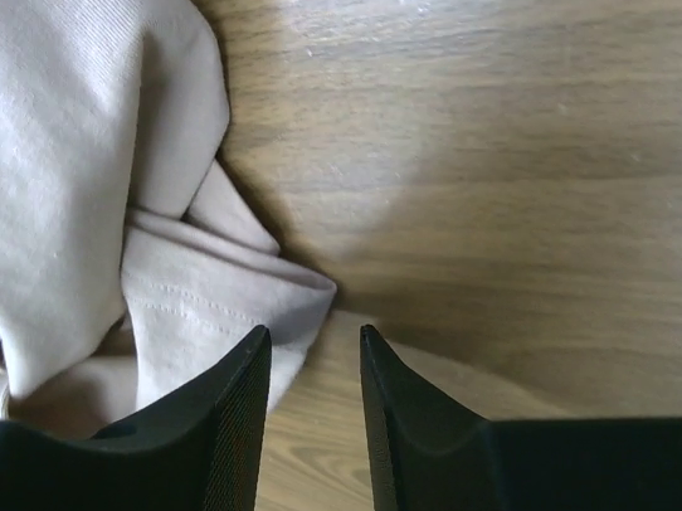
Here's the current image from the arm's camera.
- What is the depth gap between the gripper fingertips and the cloth at column 101, row 262, along the approach direction only? Tell me briefly.
- It's 1.2cm.
- For the cloth at column 101, row 262, what's the left/right correction for the gripper? Tell me briefly.
- Probably 6.0cm to the left.
